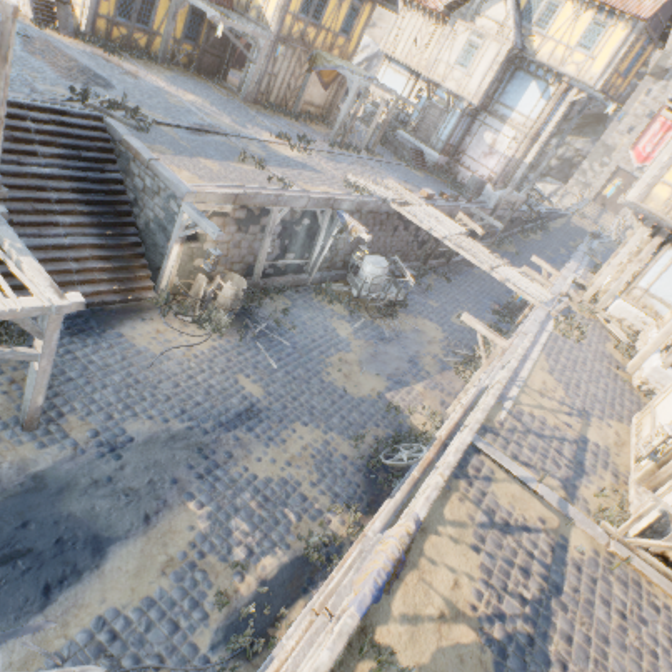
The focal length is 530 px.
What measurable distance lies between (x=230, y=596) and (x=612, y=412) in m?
10.7

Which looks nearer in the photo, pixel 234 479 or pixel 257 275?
pixel 234 479

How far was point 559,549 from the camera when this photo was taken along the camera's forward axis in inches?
342

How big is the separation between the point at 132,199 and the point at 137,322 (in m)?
3.72

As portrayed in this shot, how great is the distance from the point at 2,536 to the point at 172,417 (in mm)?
4163

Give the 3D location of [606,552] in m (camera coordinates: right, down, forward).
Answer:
(4.48, 3.64, 9.20)

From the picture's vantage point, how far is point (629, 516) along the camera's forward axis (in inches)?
400

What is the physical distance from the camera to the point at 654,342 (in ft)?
55.8

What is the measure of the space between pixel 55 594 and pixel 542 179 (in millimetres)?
64536

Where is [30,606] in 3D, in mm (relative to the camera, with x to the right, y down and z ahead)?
(-4448, 3924, 7379)

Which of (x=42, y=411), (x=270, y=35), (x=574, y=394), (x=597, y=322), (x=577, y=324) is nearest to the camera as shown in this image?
(x=42, y=411)

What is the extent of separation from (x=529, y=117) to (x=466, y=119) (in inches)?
129

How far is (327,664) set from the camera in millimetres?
4128

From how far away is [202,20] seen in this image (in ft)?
77.3

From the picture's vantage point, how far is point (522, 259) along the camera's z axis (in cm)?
3390

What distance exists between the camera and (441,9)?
28828 millimetres

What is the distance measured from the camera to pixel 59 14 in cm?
1990

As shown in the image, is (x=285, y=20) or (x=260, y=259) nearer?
(x=260, y=259)

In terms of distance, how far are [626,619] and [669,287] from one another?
51.3 feet

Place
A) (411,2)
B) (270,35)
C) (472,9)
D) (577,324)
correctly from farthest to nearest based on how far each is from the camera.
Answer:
(411,2), (472,9), (270,35), (577,324)

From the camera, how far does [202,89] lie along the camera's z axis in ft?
74.3

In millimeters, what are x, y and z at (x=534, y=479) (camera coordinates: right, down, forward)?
(3552, 2603, 9888)
